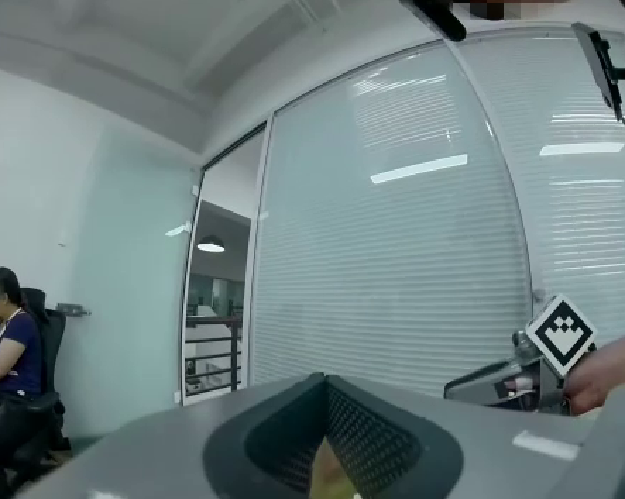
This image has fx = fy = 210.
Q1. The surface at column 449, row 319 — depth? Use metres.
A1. ~0.542 metres

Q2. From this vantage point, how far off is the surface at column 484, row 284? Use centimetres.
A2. ~50.9 centimetres

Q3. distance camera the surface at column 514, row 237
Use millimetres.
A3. ~485 millimetres

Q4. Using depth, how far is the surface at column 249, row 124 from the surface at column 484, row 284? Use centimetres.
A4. ~177.1 centimetres

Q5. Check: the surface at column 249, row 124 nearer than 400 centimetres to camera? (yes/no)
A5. yes

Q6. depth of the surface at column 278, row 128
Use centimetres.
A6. ~129.2 centimetres

